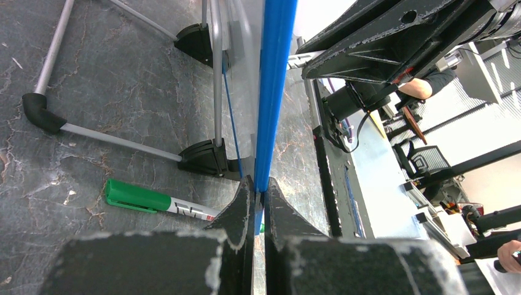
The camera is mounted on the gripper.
Which way, and how far, should the hand shift sideways to be centered on the green marker at (131, 196), in inches? Roughly is fine.

3 inches left

